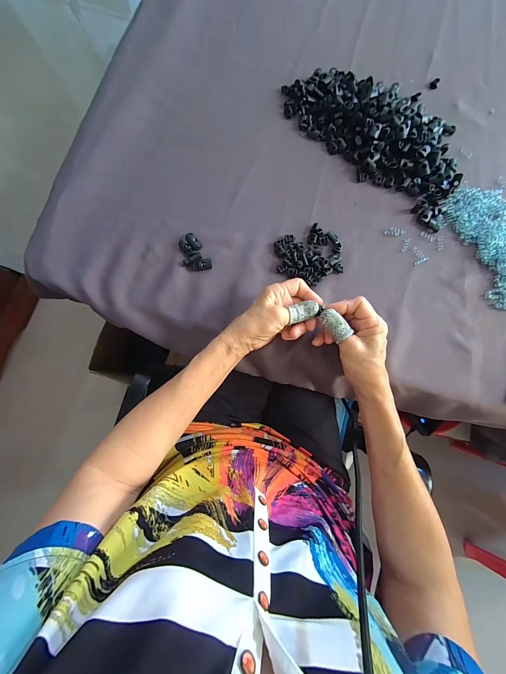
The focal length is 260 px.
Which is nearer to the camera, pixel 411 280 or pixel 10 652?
pixel 10 652

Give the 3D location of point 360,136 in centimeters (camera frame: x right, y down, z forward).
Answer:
(16.5, -30.6, 39.8)

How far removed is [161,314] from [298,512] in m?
0.302

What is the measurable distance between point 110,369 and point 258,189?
0.638 meters

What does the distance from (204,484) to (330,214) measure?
413 mm

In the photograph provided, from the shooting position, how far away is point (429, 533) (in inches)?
10.78

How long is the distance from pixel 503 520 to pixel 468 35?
4.634 ft

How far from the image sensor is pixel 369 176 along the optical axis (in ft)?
1.324

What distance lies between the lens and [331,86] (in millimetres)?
407

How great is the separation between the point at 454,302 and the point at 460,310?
0.015 meters

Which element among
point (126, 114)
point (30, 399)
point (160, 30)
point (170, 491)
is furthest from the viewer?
point (30, 399)

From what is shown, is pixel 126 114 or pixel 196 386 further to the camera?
pixel 126 114

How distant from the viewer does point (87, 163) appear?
405 mm

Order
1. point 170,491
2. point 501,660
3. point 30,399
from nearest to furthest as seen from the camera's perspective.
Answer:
point 170,491 → point 30,399 → point 501,660

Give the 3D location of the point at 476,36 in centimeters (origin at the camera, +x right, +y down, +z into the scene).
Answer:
(38.9, -52.4, 45.4)

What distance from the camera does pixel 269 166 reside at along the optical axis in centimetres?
41.9

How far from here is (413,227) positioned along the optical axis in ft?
1.288

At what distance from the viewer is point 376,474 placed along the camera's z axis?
12.17 inches

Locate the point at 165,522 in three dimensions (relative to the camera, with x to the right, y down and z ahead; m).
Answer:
(-0.086, 0.183, 0.256)

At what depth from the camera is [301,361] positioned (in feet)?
1.244

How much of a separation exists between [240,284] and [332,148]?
0.266 metres

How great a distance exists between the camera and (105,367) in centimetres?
74.4
